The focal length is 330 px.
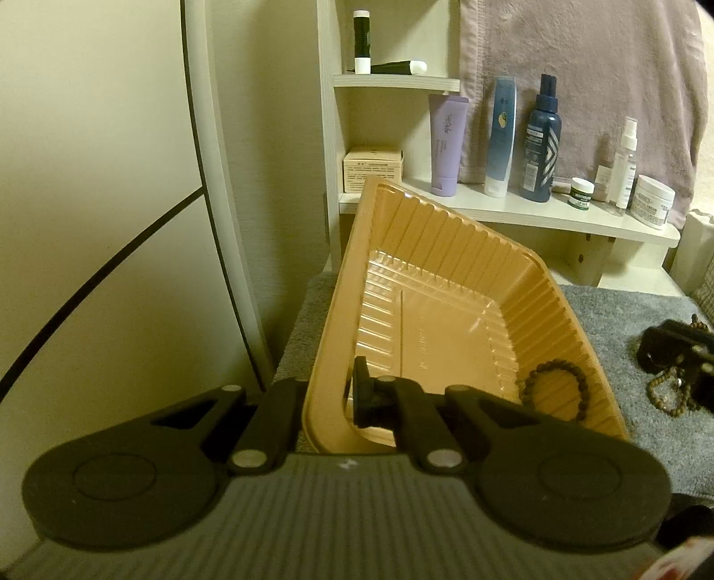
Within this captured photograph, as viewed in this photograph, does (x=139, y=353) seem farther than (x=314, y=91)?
No

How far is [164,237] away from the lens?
316mm

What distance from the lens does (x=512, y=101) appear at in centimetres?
27.6

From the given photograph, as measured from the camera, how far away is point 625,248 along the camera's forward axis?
0.389 meters

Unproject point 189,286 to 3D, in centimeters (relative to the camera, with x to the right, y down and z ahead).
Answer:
(-19.3, 0.6, 36.8)

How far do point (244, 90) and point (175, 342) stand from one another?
319mm

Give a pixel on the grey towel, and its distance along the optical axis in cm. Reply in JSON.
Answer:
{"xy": [625, 312], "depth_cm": 30.5}

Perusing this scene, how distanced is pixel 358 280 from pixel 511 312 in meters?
0.219

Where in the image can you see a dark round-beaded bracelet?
(556, 388)

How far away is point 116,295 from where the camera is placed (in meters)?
0.250

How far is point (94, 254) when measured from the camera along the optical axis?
0.220 metres

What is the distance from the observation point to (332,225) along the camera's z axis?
0.346m

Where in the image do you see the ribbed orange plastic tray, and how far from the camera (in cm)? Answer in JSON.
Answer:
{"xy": [446, 249], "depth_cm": 31.5}

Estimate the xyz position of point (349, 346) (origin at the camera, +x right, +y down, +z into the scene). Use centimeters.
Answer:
(0.0, 2.5, 12.5)

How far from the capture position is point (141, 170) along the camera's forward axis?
0.266 meters

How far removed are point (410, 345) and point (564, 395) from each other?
0.427ft

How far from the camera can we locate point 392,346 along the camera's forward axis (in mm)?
233

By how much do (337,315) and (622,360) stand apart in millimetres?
312

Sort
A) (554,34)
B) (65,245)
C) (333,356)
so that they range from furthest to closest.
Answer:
1. (554,34)
2. (65,245)
3. (333,356)
